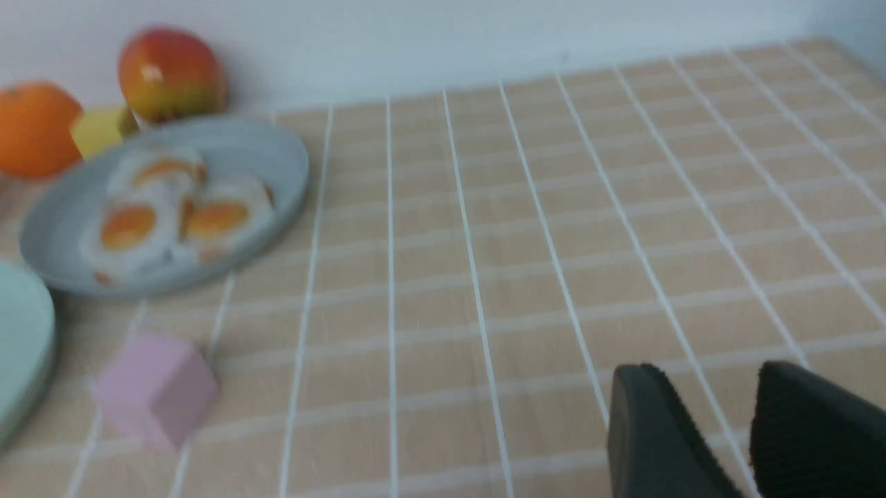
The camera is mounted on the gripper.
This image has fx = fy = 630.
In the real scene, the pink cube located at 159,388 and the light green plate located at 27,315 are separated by 14.3 cm, point to point.
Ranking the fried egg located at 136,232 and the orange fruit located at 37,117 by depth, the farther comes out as the orange fruit.
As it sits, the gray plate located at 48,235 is 1.8 cm tall.
